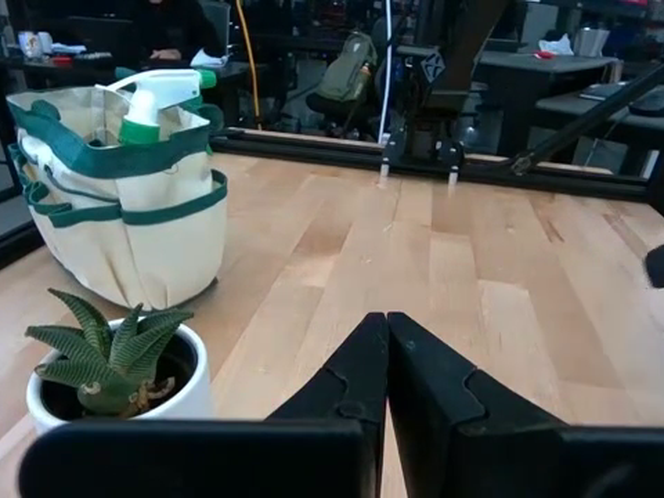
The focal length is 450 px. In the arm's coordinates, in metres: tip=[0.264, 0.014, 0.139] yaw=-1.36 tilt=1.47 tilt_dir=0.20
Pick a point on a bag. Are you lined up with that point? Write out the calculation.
Bag: at (126, 202)
Going straight down, the gripper lands: below the image
Gap right in the image ≈ -0.138 m
Gap up in the image ≈ 0.164 m
Image right, in the arm's axes = (cos(yaw), sin(yaw)) = (cos(-1.36), sin(-1.36)) = (0.209, -0.978)
Image up, in the arm's axes = (-sin(yaw), cos(yaw)) = (0.978, 0.209)
Move = gap right × image right + gap up × image up = -0.138 × (0.209, -0.978) + 0.164 × (0.978, 0.209) = (0.132, 0.169) m
Target = tip + move = (0.264, 0.014) + (0.132, 0.169) = (0.396, 0.183) m
Distance to move = √(0.132² + 0.169²) = 0.214 m
Lined up (within 0.02 m)? 0.214 ≥ 0.02, so no
